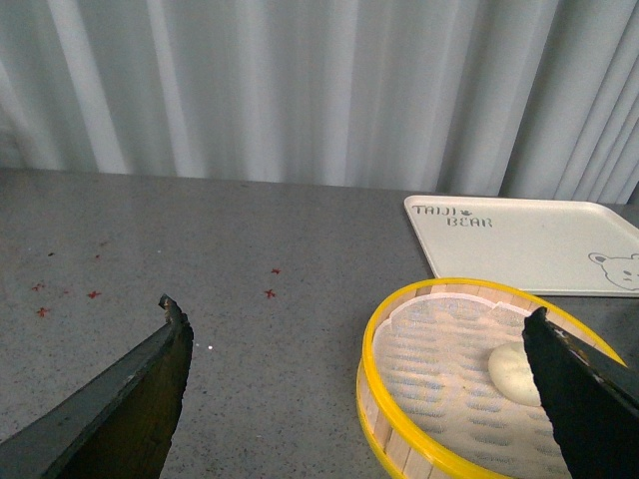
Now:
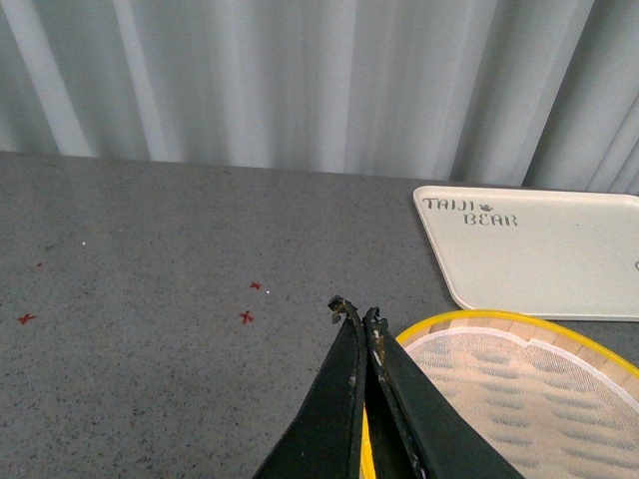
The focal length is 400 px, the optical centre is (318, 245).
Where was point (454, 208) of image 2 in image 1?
[439, 213]
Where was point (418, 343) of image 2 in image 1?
[408, 304]
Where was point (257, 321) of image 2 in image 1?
[278, 296]
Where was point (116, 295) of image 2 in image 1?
[163, 278]
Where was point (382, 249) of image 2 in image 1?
[379, 245]
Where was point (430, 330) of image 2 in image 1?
[416, 294]
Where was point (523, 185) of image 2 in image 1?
[499, 194]
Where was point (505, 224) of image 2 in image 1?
[482, 225]
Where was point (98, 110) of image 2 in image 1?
[134, 133]
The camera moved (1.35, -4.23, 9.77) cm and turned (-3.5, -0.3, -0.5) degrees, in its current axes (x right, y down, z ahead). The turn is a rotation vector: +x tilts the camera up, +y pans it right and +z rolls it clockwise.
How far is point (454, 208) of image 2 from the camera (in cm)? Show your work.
Same point in image 1: (439, 213)
Lens distortion: small
With the camera's turn undone = (439, 213) rotated by (3.5, 0.3, 0.5) degrees = (442, 189)
Shift in y = 189 - 208 = -19 px
Pixels from centre = 189 - 245 = -56 px
Depth = (focal length * move down - pixels from centre * move ahead) / shift = (400 * (-4.23) - (-56) * 9.77) / (-19) = (-1692 - (-547.12)) / (-19) = -1144.88 / (-19) = 60.3 cm
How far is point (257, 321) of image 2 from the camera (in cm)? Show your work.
Same point in image 1: (278, 296)
Lens distortion: small
With the camera's turn undone = (278, 296) rotated by (3.5, 0.3, 0.5) degrees = (280, 271)
Shift in y = 271 - 321 = -50 px
Pixels from centre = 271 - 245 = 26 px
Depth = (focal length * move down - pixels from centre * move ahead) / shift = (400 * (-4.23) - 26 * 9.77) / (-50) = (-1692 - 254.02) / (-50) = -1946.02 / (-50) = 38.9 cm
